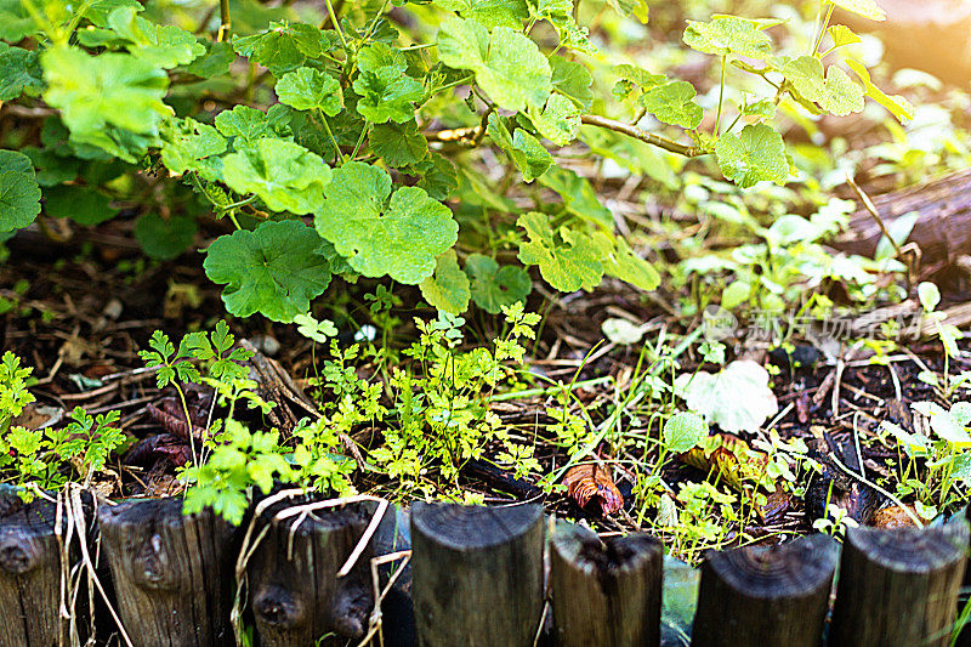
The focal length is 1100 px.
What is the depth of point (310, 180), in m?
0.570
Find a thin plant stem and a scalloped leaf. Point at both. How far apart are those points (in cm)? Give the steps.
Thin plant stem: pixel (720, 96), depth ≈ 66.8 cm
Scalloped leaf: pixel (384, 225), depth ≈ 62.2 cm
Difference in the image plane ≈ 21.6 cm
Depth difference = 66.8 - 62.2 = 4.6 cm
Straight-line distance = sqrt(difference in the image plane^2 + depth difference^2) = sqrt(21.6^2 + 4.6^2) = 22.1 cm
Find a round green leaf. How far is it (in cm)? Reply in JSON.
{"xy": [106, 98], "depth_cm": 51.4}
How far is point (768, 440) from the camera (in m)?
0.732
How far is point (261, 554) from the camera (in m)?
0.577
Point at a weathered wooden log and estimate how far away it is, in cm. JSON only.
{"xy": [766, 594], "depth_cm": 51.5}
